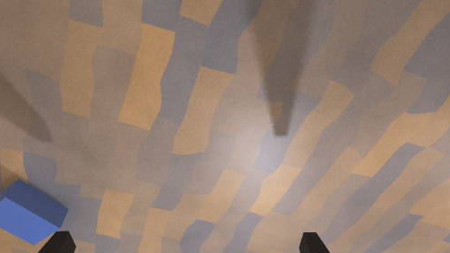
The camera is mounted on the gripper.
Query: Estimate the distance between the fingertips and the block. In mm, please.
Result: Estimated at 77 mm.
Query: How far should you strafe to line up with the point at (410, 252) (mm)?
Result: Estimate: 127 mm right.
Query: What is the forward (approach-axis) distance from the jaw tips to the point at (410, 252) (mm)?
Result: 36 mm along the approach axis.
